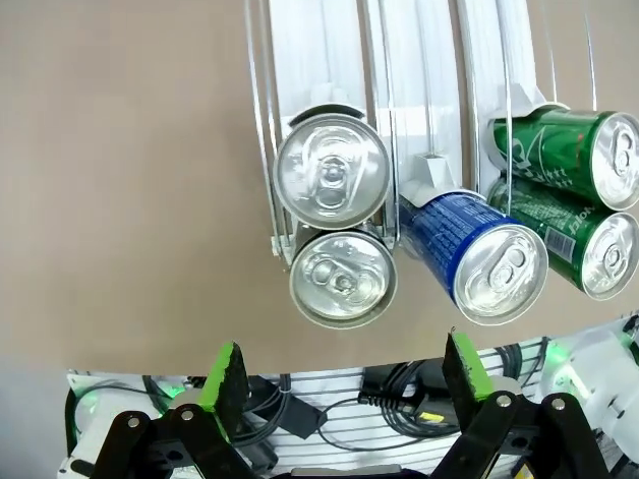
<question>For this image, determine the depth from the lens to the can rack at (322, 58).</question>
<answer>248 millimetres</answer>
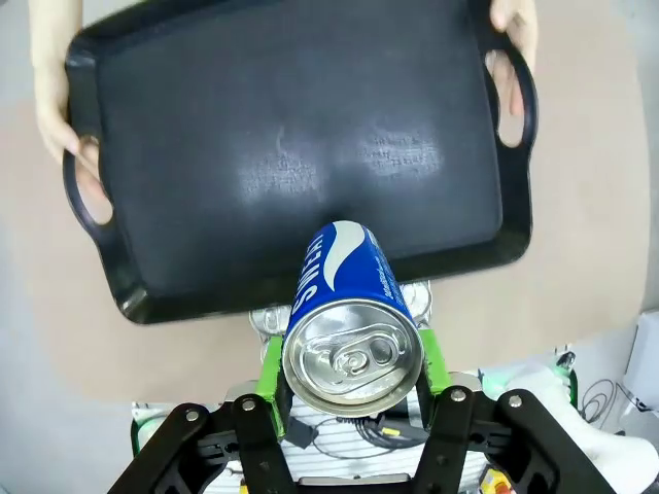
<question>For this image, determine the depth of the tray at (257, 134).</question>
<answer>305 millimetres</answer>
